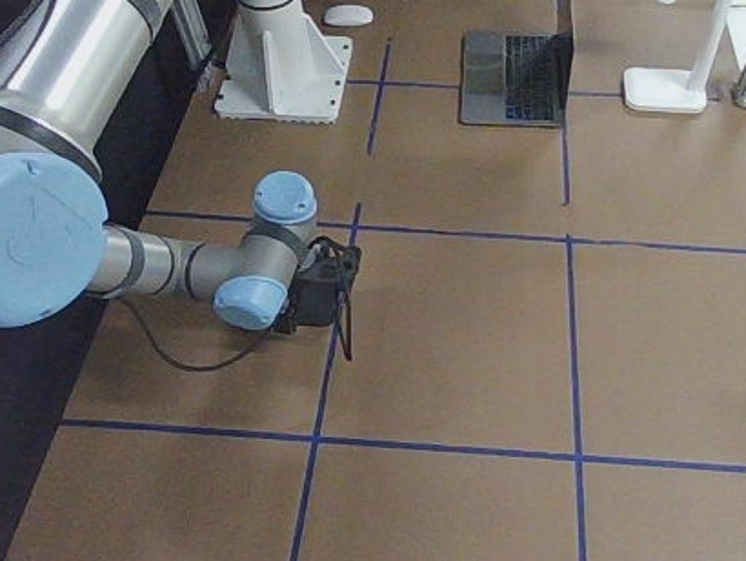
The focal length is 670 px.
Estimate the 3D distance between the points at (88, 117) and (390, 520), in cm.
69.2
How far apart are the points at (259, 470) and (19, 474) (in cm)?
44.2
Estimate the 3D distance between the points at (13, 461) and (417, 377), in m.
0.674
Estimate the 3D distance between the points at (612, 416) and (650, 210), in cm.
42.6
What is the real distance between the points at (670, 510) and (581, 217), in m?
0.533
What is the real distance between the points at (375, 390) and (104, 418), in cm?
42.0
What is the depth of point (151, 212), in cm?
126.9
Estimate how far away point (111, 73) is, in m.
0.512
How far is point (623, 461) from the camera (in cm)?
100.4
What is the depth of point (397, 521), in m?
0.955
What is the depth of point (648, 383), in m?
1.076
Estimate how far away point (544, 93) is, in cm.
145.4
